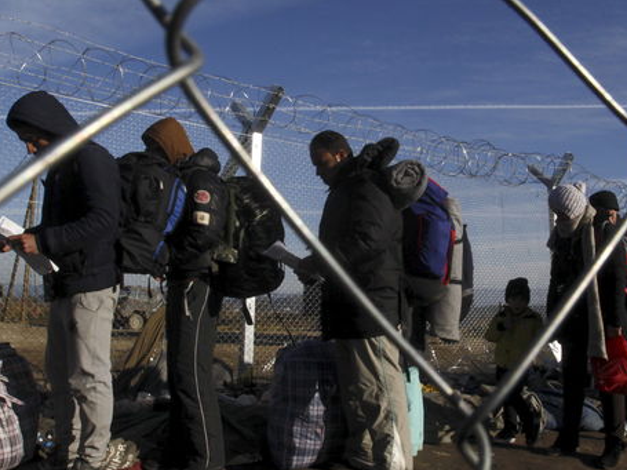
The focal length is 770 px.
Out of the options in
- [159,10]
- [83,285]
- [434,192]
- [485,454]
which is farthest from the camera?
[434,192]

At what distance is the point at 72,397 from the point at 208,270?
2.84 ft

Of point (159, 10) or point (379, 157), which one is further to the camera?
point (379, 157)

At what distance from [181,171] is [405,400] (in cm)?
158

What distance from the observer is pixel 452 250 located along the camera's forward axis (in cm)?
422

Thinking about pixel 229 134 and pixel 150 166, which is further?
pixel 150 166

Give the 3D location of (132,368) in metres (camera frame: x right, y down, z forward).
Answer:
(-1.31, 0.97, 5.56)

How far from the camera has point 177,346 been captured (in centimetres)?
369

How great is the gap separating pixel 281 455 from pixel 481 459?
3.21 meters

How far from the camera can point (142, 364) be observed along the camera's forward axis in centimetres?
556

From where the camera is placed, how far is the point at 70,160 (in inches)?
138

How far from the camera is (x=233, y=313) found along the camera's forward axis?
6.26 meters

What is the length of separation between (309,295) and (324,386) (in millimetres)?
2691

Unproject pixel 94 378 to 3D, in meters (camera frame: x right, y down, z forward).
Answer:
(-0.96, 0.63, 3.36)

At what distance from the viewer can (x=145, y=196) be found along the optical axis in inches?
141

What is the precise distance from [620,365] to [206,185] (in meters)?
2.46

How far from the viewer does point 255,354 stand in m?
7.60

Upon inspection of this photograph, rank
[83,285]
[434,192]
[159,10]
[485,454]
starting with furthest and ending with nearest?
[434,192] > [83,285] > [485,454] > [159,10]

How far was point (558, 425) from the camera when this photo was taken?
5408mm

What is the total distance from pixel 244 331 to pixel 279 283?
1.78 metres

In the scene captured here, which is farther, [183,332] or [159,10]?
[183,332]

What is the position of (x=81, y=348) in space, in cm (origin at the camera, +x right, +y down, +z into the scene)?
(-100, 49, 333)

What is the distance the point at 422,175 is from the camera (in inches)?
149
